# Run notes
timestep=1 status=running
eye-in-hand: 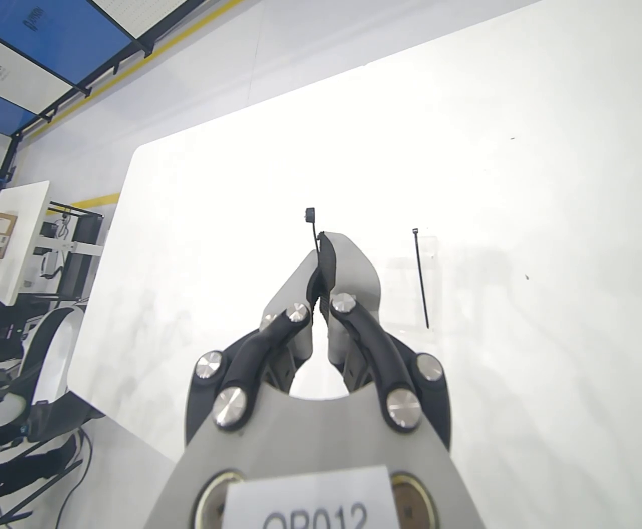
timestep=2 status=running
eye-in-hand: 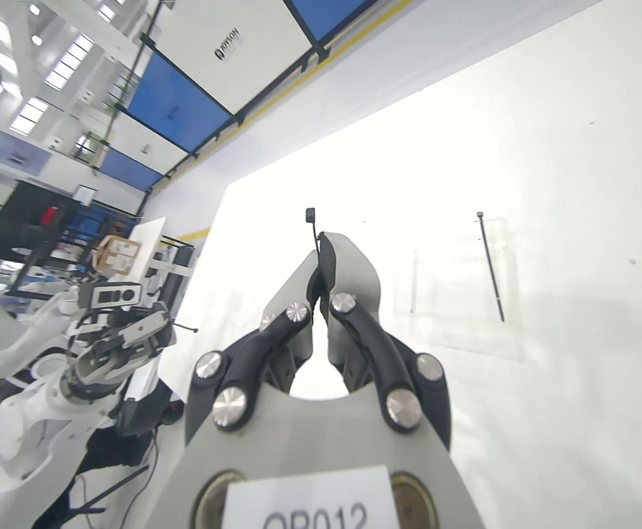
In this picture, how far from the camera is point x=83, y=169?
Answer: Roughly 3.636 m from the viewpoint.
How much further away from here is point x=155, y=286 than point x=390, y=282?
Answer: My estimate is 2.342 m.
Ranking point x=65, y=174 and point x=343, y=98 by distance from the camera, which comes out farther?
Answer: I think point x=65, y=174.
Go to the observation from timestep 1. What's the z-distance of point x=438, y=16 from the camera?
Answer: 1.017 m from the camera.
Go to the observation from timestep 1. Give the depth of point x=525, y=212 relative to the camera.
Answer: The camera is 0.210 m from point x=525, y=212.
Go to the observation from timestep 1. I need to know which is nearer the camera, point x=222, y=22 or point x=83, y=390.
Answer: I'd say point x=83, y=390.
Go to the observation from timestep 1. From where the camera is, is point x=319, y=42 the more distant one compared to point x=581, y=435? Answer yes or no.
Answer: Yes
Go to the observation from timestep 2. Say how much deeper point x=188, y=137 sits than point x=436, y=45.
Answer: My estimate is 1.966 m.
